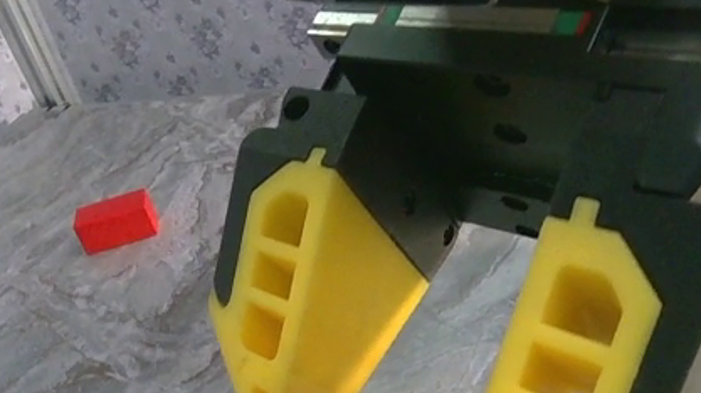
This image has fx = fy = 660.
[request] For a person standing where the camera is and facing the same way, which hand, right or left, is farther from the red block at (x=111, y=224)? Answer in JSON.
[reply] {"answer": "right"}
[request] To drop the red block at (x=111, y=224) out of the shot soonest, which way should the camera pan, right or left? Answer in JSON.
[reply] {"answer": "right"}
